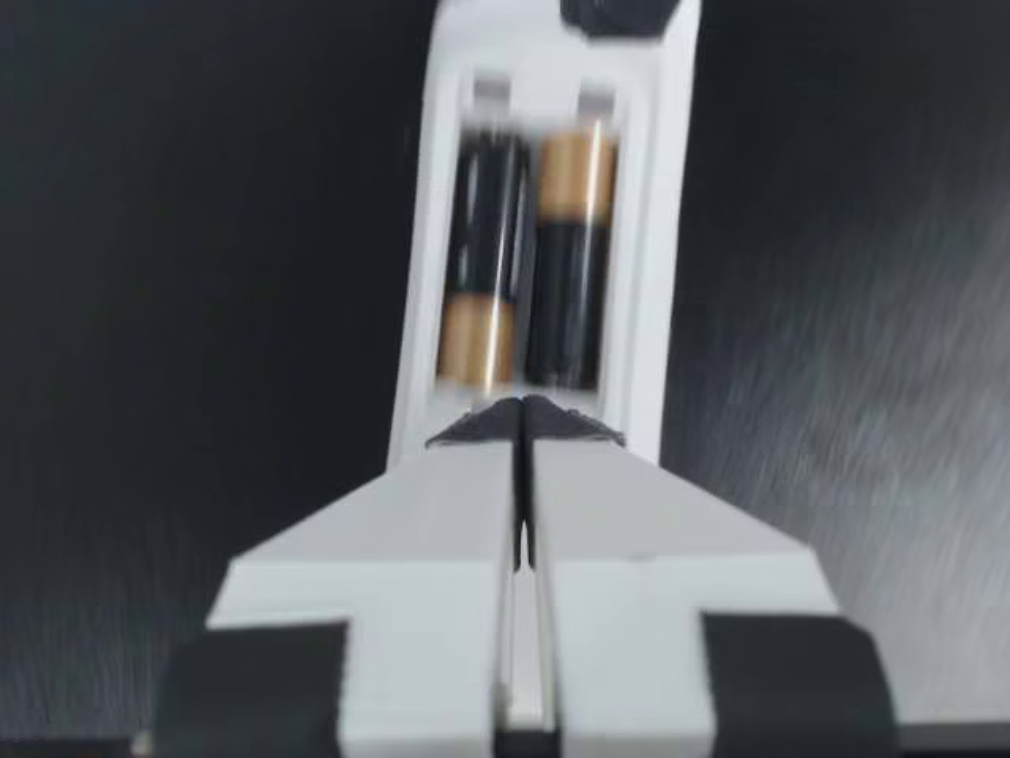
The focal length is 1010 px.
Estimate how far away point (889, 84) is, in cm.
22.7
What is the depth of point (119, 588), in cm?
21.5
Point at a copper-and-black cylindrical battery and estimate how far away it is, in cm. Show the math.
Pixel: (579, 158)
Edge pixels: (561, 386), (580, 129)
Apparent size = sqrt((580 - 561)^2 + (386 - 129)^2) = 258 px
Actual size ≈ 5.0 cm
Distance from the camera = focal length * actual size / apparent size = 1010 * 5.0 / 258 = 19.6 cm
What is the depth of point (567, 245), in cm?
19.4
